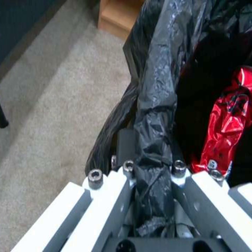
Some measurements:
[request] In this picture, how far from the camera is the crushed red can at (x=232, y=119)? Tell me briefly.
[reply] 7.8 inches from the camera.
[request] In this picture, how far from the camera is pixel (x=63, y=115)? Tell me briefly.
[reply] 25.8 inches from the camera.
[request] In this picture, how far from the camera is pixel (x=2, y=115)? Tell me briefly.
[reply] 21.6 inches from the camera.
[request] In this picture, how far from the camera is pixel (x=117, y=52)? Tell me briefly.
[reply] 35.8 inches from the camera.
